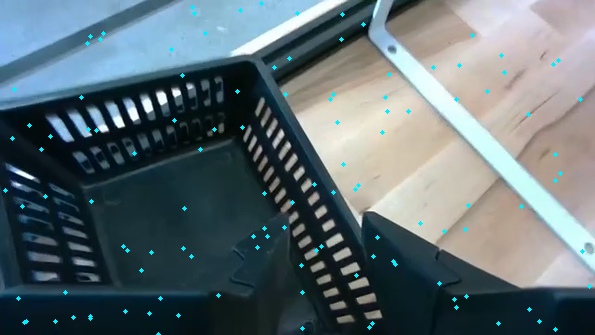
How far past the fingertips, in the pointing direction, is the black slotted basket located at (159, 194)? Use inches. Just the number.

2.0

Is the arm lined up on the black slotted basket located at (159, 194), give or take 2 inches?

No.

